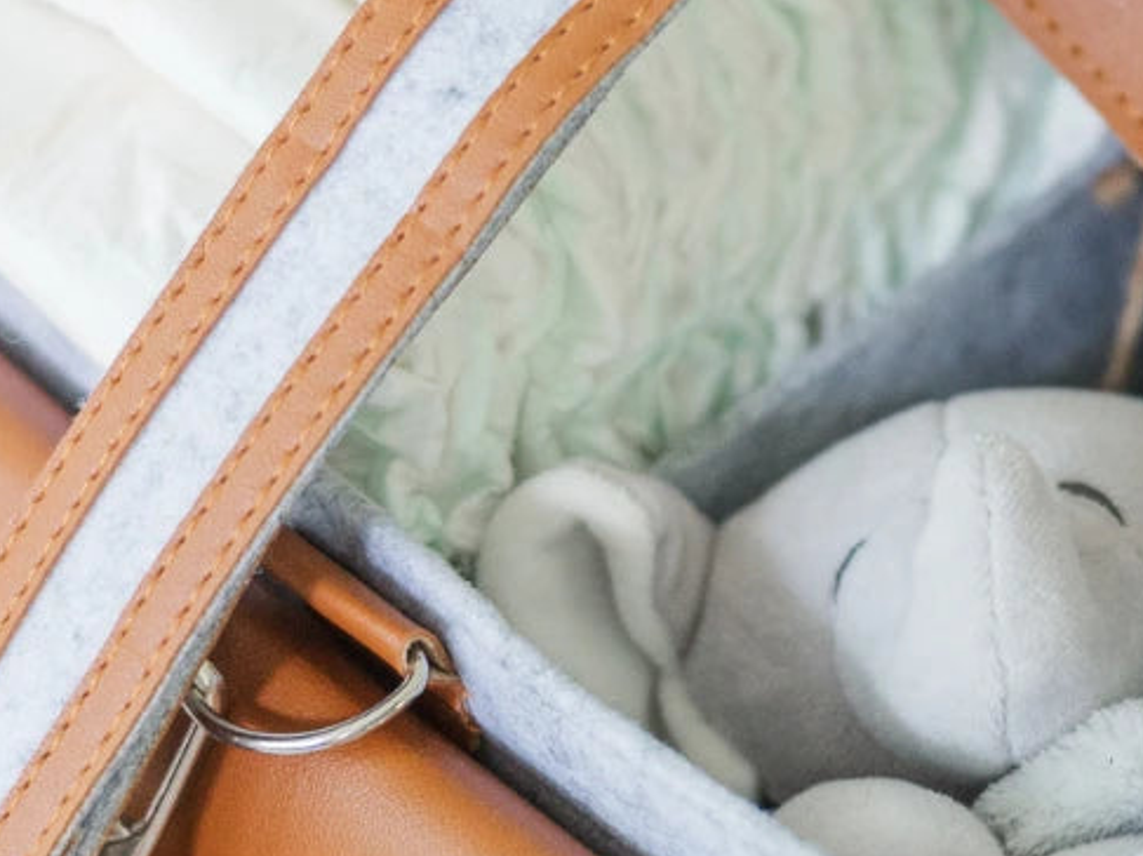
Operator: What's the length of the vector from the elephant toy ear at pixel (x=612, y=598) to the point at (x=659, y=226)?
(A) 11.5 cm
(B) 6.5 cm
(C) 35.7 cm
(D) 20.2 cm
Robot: (B) 6.5 cm
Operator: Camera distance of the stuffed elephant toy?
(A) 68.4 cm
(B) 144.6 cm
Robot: (A) 68.4 cm
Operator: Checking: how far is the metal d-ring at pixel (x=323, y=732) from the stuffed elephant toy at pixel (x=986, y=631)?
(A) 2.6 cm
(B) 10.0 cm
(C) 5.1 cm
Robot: (B) 10.0 cm
